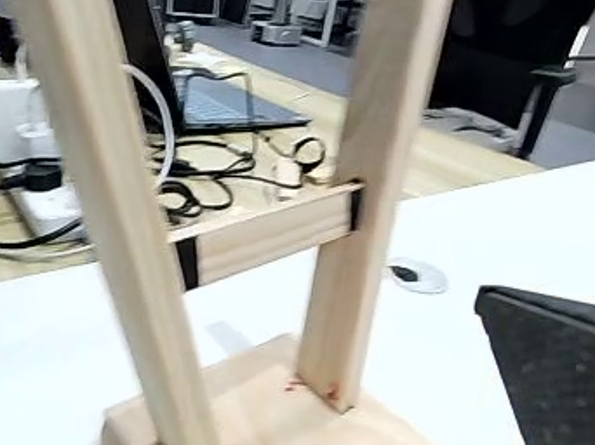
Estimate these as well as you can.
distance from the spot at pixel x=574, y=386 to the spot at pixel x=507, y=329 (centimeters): 2
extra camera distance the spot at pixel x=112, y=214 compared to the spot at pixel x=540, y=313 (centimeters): 9
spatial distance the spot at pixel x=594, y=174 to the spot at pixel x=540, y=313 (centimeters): 95
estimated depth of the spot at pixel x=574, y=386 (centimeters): 7
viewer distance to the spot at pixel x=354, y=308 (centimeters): 27
